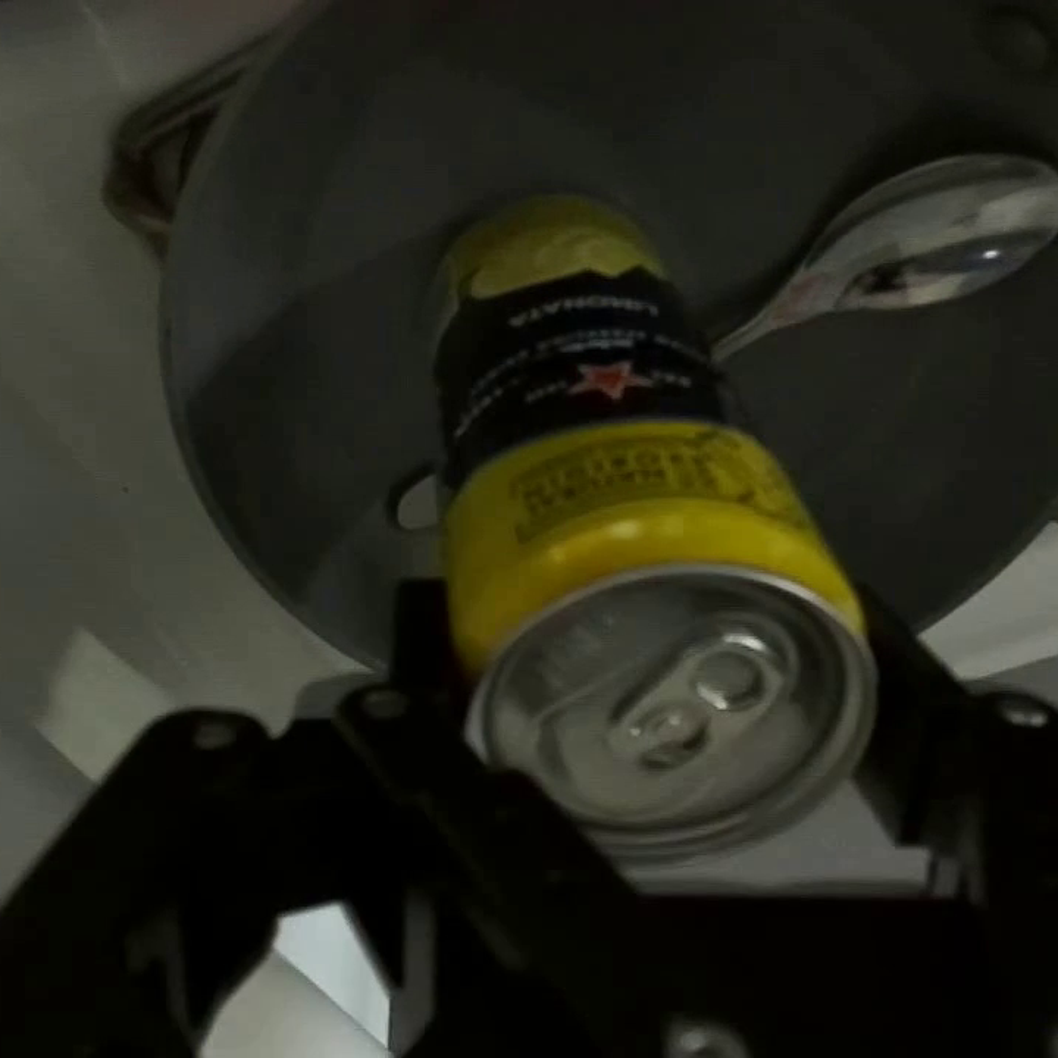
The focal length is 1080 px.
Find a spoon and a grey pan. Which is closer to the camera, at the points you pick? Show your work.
Spoon: at (939, 243), depth: about 23.7 cm
Grey pan: at (926, 429), depth: about 26.7 cm
Compare the depths: 23.7 < 26.7
Closer: spoon
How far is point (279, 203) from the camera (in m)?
0.232
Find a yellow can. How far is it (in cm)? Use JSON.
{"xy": [617, 429], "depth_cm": 15.0}
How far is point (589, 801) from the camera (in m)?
0.150
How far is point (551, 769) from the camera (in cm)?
14.7
